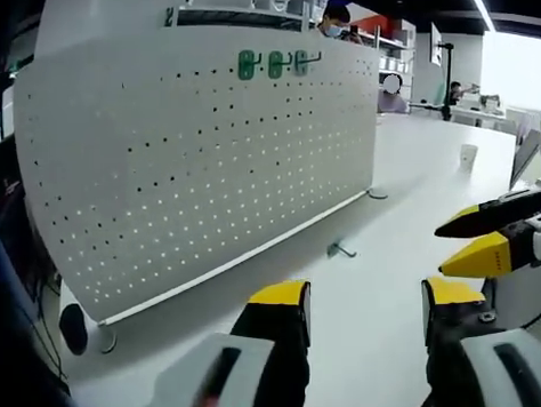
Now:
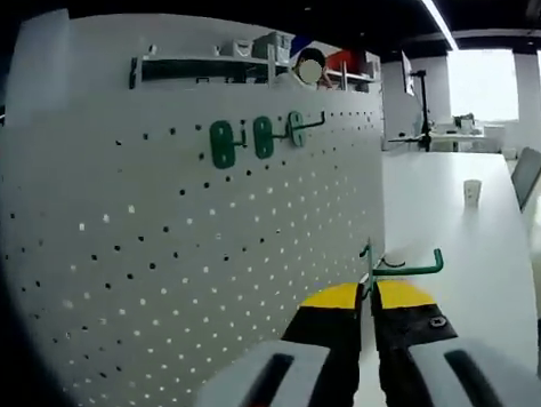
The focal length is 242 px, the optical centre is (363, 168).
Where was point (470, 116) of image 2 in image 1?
[496, 97]
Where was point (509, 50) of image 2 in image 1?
out of view
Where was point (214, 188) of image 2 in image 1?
[235, 91]
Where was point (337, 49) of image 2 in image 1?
[373, 14]
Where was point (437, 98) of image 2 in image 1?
[468, 75]
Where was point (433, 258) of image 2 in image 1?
[413, 197]
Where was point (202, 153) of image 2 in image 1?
[232, 68]
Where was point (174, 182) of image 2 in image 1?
[210, 83]
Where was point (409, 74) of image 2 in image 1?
[436, 45]
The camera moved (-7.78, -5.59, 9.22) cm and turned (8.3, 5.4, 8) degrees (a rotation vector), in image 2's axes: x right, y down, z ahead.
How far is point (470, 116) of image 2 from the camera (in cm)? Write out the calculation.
In image 1: (496, 97)
Lens distortion: too large to triangulate
Depth by eye ≈ 399.8 cm
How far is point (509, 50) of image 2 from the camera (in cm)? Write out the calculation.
In image 1: out of view, so can't triangulate
Depth by eye ≈ 454.0 cm
